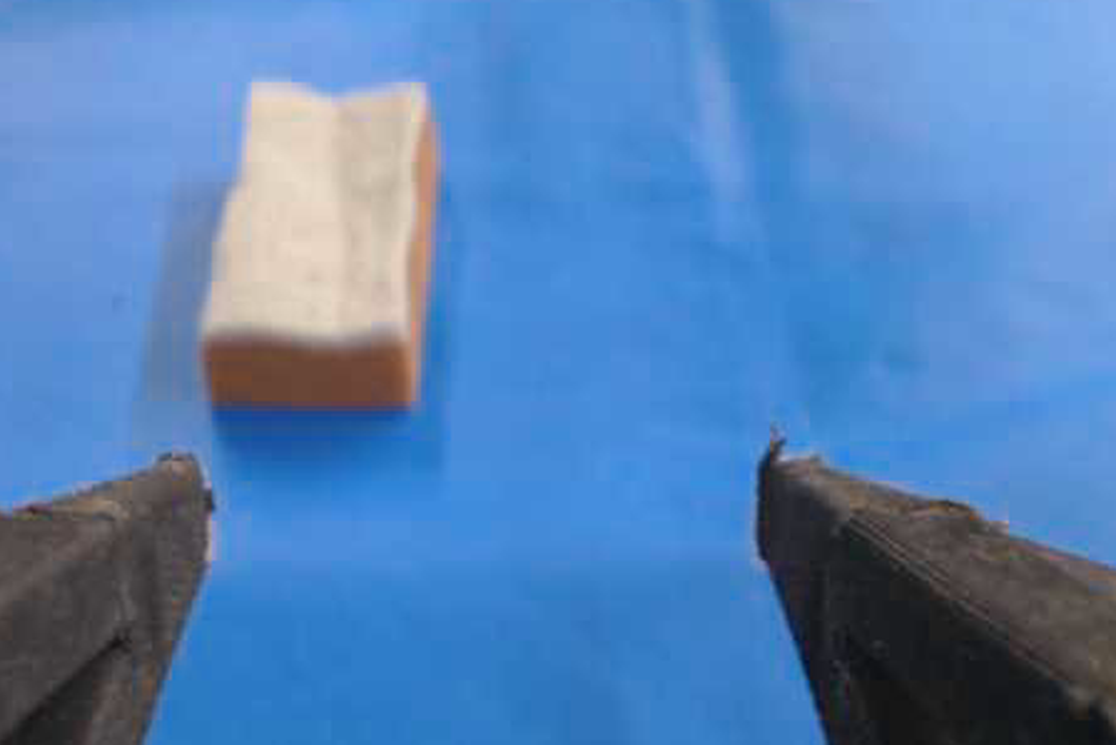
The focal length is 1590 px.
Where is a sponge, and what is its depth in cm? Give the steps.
Position in the image: (317, 305)
Opposite edges: (217, 236), (430, 253)
Apparent span = sqrt((430 - 217)^2 + (253 - 236)^2) = 214 px
Actual span: about 6.1 cm
Distance from the camera = focal length * actual span / apparent span = 1590 * 6.1 / 214 = 45.3 cm
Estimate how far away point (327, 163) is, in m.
0.46
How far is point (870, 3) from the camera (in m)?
0.57
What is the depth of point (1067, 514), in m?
0.41
